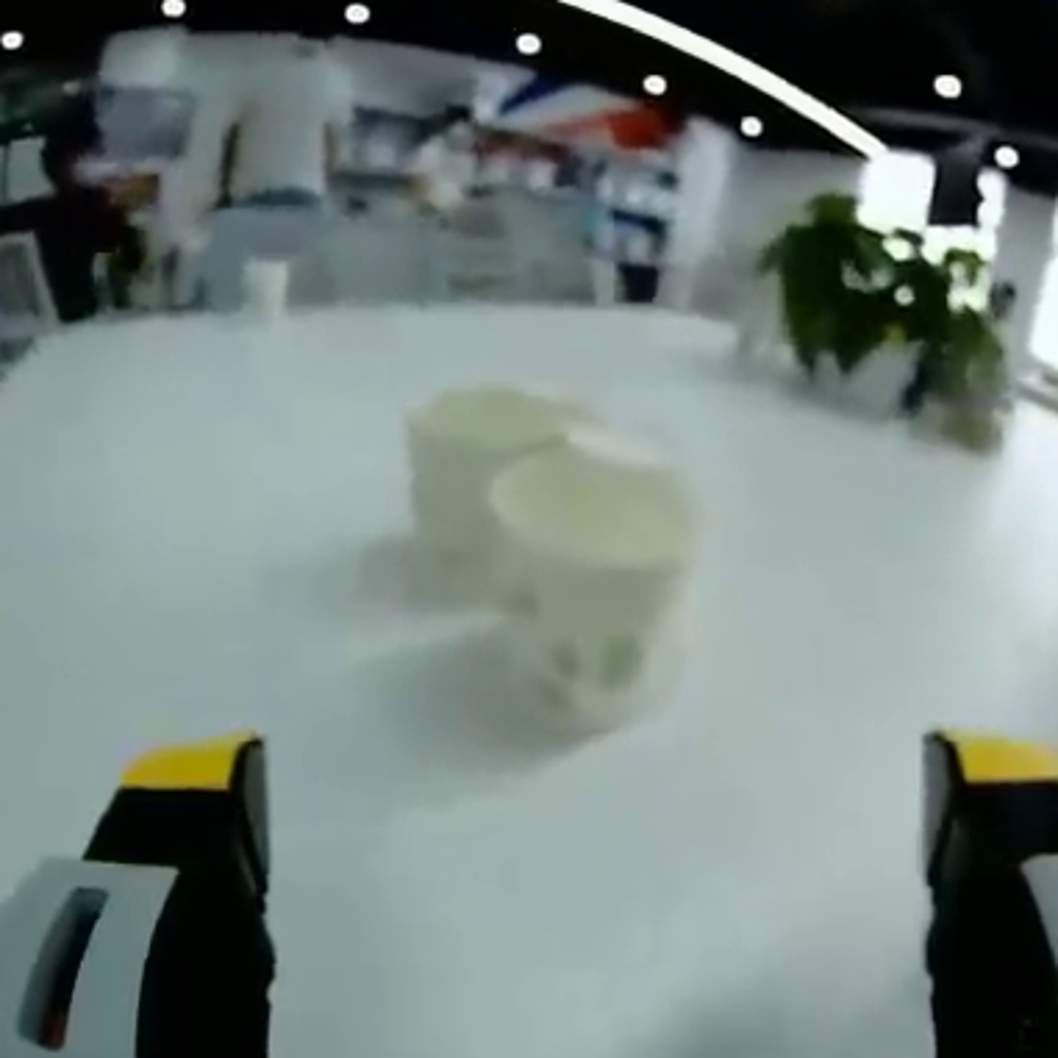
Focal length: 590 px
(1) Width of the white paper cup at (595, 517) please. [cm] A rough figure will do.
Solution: about 6 centimetres
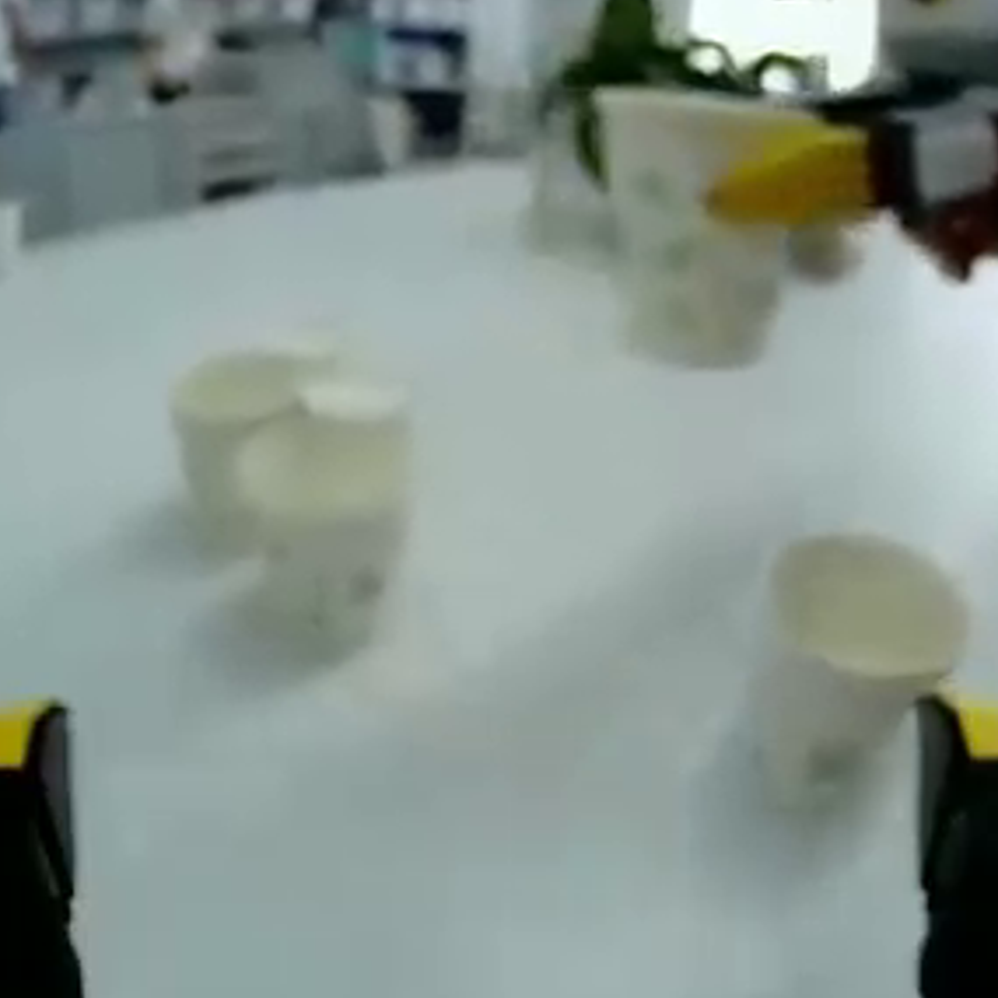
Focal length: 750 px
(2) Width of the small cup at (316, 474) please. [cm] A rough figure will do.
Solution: about 6 centimetres
